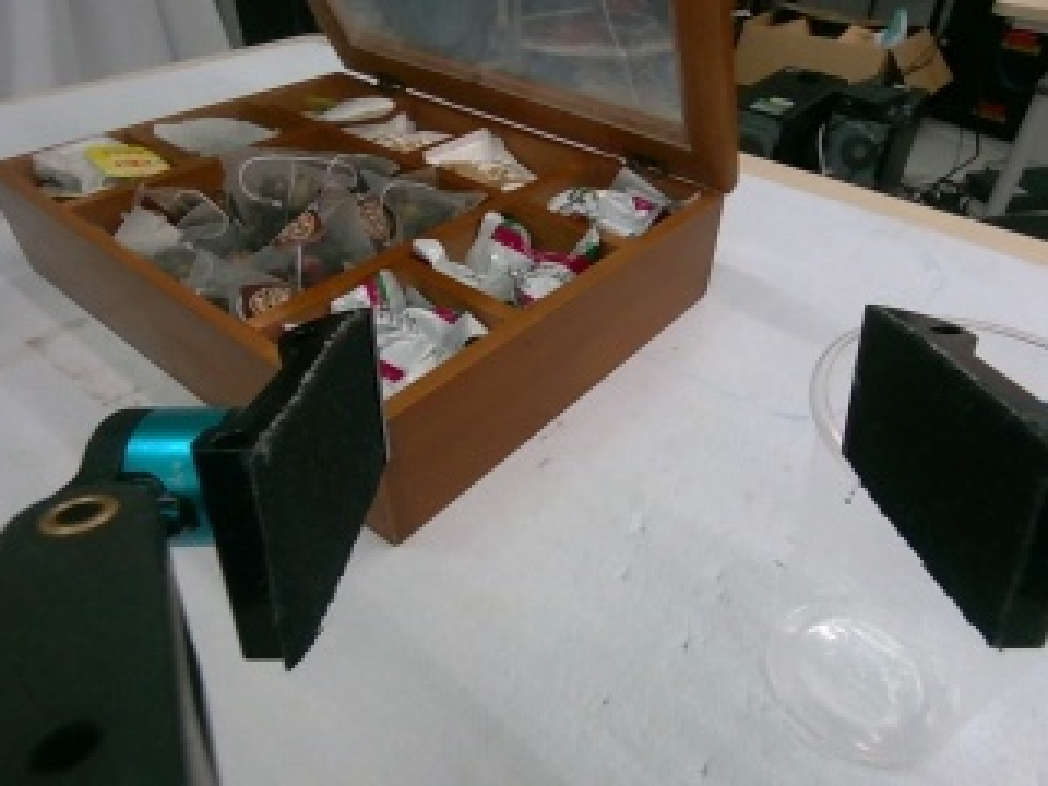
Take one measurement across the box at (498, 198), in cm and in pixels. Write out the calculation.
True span ~ 24.1 cm
Endpoints: (166, 367), (733, 80)
Span in the image = sqrt((733 - 166)**2 + (367 - 80)**2) = 635 px
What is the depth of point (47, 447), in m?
0.250
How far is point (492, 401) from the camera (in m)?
0.227
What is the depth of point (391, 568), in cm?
21.5
